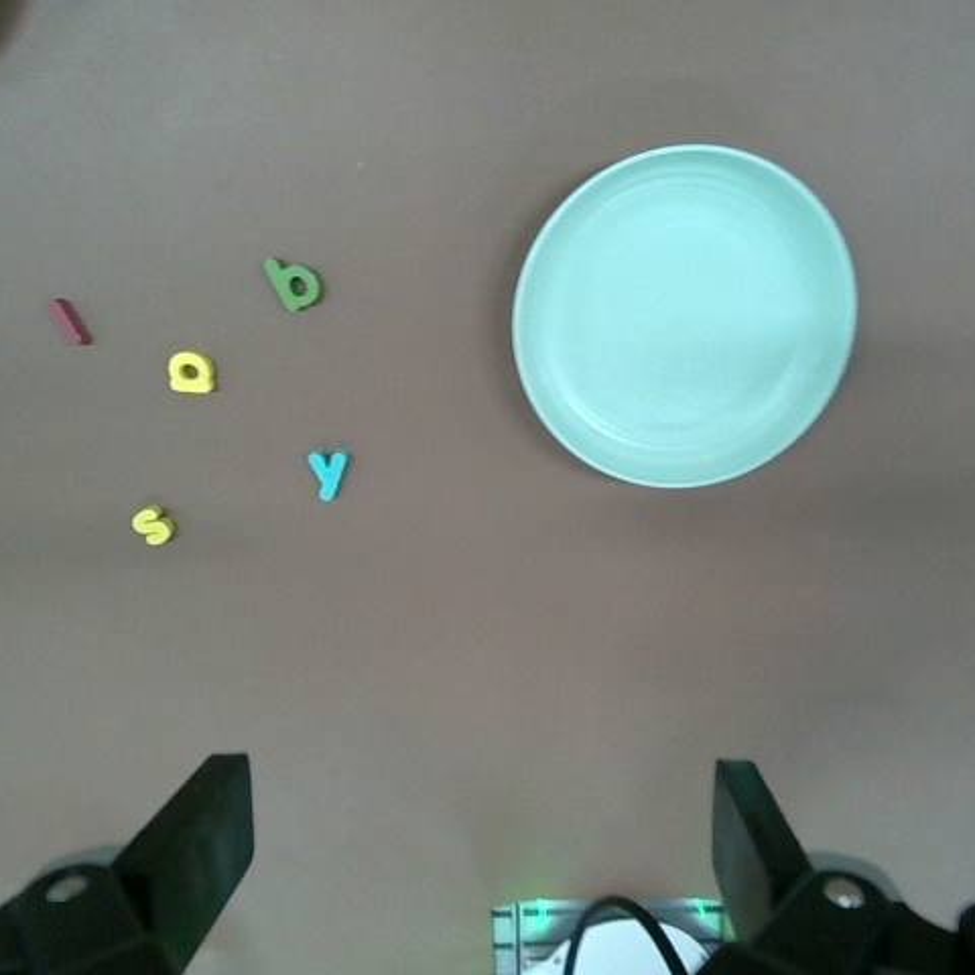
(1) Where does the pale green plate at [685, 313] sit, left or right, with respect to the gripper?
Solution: Right!
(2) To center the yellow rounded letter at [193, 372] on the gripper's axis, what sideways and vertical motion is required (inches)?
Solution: It's 8.0 inches left and 3.7 inches up in the gripper's frame.
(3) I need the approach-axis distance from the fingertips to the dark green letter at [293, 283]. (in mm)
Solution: 325 millimetres ahead.
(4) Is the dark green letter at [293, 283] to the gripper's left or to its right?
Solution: Hmm, left.
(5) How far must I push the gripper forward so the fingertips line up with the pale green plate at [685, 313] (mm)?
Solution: 328 millimetres in the pointing direction.
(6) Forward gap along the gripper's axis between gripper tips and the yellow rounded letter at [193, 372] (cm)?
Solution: Something like 33.9 centimetres.
